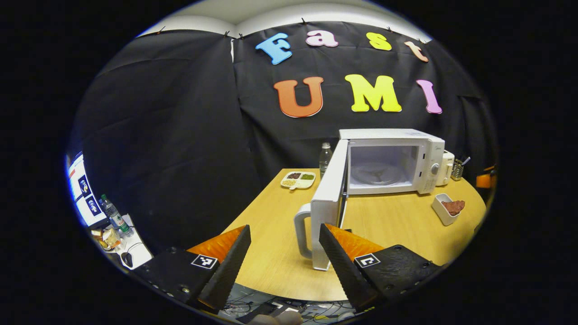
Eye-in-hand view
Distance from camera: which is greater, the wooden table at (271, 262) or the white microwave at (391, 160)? The white microwave.
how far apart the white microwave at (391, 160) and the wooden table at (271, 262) 0.671 metres.
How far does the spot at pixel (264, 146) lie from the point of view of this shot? 0.918 metres.
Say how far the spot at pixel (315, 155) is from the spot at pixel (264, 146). 0.329 metres.
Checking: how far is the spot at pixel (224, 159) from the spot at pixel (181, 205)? 0.386 metres.
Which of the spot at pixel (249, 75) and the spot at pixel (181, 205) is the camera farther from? The spot at pixel (249, 75).
